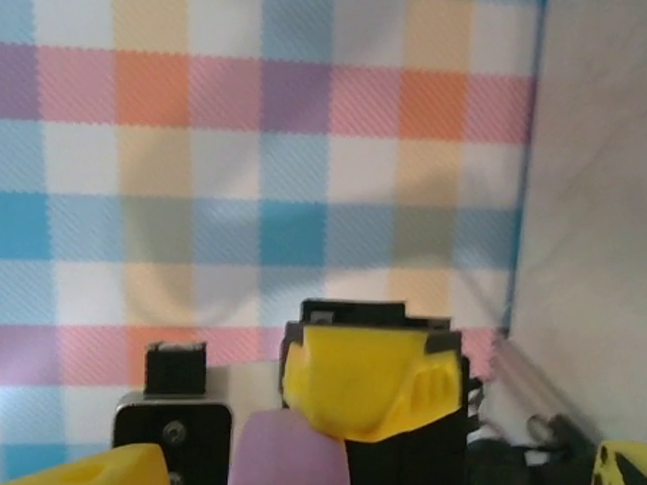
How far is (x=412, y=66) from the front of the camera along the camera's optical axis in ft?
2.337

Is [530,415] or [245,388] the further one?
[530,415]

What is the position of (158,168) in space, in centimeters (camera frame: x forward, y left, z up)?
(72.7, 20.6, 9.3)

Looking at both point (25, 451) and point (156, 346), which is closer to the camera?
point (156, 346)

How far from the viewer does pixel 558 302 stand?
0.595 metres

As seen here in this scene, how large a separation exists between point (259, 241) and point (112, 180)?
197mm

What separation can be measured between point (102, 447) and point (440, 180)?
59.7cm

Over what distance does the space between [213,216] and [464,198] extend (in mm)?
332

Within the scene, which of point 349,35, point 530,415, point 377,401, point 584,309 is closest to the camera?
point 377,401

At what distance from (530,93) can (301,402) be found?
27.32 inches

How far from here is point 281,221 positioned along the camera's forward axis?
29.35 inches

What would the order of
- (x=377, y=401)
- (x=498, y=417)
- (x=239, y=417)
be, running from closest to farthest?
(x=377, y=401)
(x=239, y=417)
(x=498, y=417)

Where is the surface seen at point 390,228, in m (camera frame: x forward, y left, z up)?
(0.753, -0.090, 0.019)

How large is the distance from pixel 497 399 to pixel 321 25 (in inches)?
21.70

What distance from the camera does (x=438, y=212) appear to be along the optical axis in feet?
2.464

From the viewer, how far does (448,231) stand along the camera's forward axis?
75.7 centimetres

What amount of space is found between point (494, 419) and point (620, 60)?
508 millimetres

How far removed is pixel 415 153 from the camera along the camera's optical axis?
2.408ft

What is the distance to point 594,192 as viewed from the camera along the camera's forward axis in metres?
0.530

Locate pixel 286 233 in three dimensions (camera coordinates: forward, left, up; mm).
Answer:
(749, 47, 11)

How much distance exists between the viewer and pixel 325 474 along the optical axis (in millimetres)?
115

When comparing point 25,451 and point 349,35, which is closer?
point 349,35

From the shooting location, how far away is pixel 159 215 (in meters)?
0.740
